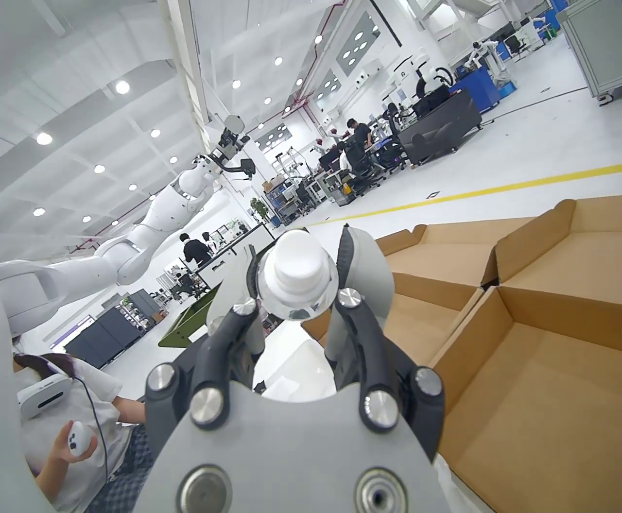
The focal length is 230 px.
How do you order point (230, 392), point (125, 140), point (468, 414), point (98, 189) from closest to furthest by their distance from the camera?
point (230, 392)
point (468, 414)
point (125, 140)
point (98, 189)

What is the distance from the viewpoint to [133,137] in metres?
4.438

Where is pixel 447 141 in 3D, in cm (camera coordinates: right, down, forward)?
(205.8, -142.8, 309.6)

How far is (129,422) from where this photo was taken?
735 millimetres

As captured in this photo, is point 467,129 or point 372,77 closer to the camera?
point 467,129

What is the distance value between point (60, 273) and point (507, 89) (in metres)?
5.529

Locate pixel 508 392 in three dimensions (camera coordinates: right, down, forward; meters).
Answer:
(0.242, 0.169, 0.243)

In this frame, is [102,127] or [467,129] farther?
[102,127]

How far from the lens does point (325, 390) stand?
1.420ft

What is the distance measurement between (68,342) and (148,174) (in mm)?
4078

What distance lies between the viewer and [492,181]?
6.108 ft

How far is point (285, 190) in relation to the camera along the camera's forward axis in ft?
20.735

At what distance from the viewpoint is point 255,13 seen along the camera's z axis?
3286mm

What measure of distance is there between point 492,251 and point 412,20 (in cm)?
566.5

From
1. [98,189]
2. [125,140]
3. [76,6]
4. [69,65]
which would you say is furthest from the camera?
[98,189]

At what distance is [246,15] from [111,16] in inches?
72.37

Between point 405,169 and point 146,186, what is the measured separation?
6291 mm

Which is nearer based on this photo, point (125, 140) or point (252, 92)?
point (125, 140)

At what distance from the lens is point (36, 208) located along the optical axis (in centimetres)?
418.4

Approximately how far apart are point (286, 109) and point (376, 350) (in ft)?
24.639

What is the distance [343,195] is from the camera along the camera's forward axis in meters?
4.938

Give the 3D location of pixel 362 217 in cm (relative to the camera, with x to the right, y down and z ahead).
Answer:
(93.2, -40.8, 345.4)

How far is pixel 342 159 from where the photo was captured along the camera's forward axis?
188.69 inches
